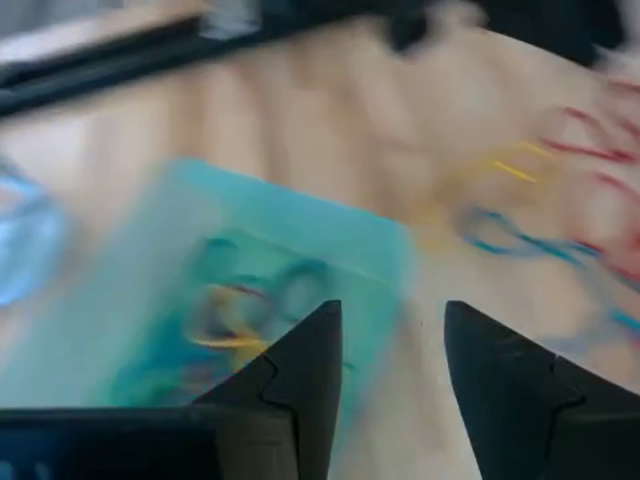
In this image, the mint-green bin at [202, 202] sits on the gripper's left.
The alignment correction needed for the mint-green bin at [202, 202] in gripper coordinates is 13.0 centimetres to the left and 2.8 centimetres down.
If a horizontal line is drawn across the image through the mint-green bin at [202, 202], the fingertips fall below it.
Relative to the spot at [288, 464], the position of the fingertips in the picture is higher.
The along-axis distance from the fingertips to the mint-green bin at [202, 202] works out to 22.8 centimetres.
